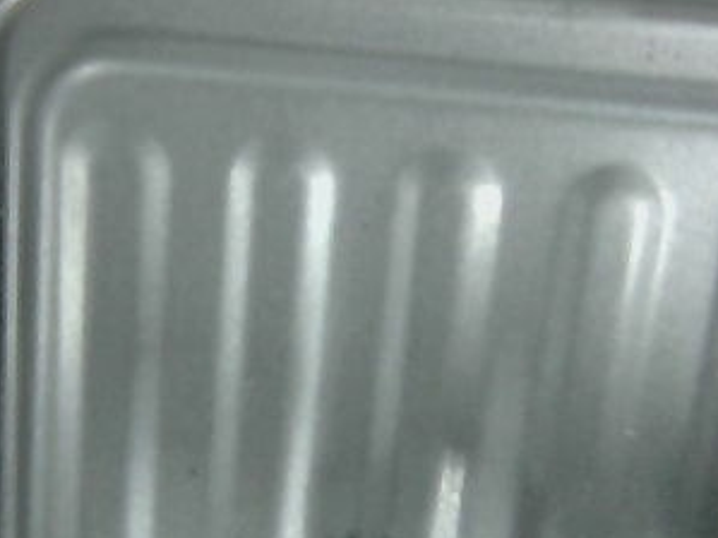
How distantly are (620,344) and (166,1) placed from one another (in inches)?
2.72

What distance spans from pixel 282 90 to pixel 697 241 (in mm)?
53

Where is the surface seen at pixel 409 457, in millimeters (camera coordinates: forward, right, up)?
(144, 6, -24)

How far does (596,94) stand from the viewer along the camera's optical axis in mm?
133

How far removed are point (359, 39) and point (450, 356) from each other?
0.041m

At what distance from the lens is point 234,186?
136 millimetres

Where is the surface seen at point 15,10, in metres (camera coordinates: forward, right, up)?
(0.130, -0.040, 0.030)

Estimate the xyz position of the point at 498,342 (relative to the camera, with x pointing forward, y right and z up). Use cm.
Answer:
(14.0, 1.7, -0.9)

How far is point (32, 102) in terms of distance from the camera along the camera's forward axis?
5.25 inches

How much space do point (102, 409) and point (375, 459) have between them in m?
0.036

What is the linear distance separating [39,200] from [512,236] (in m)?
0.058

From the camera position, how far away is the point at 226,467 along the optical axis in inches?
5.72

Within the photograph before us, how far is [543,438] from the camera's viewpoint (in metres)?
0.143

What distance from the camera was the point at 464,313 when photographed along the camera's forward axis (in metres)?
0.139

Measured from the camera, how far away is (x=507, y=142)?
13.4 cm

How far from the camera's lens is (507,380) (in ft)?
0.464

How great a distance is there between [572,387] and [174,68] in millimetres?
63

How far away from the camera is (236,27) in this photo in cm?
13.1
